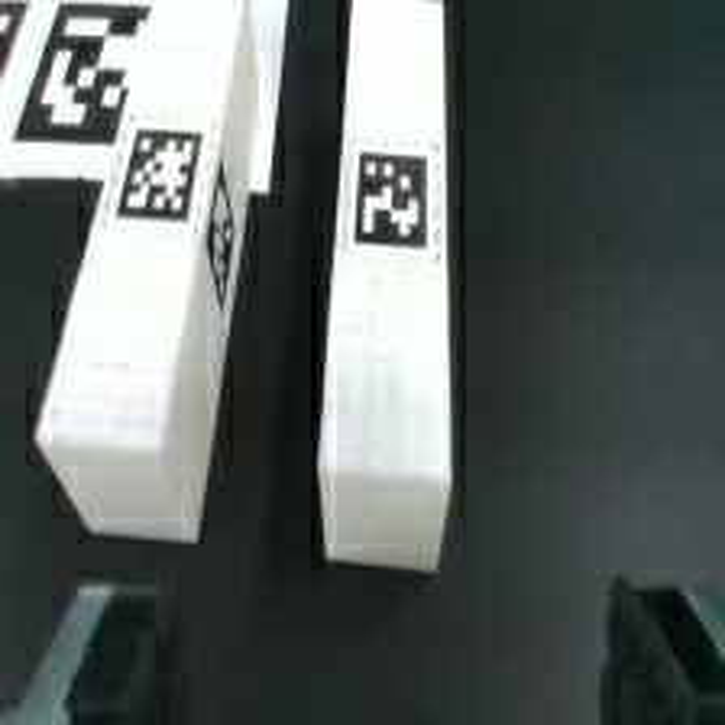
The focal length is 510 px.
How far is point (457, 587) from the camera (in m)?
0.137
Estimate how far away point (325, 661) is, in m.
0.131
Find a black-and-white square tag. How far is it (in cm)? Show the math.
Position in the image: (163, 166)
Edge pixels: (127, 169), (191, 180)
Span in the image = sqrt((191 - 127)^2 + (180 - 169)^2) = 65 px
Actual span ≈ 1.9 cm
Distance = focal length * actual span / span in the image = 510 * 1.9 / 65 = 14.9 cm
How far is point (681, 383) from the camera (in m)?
0.158
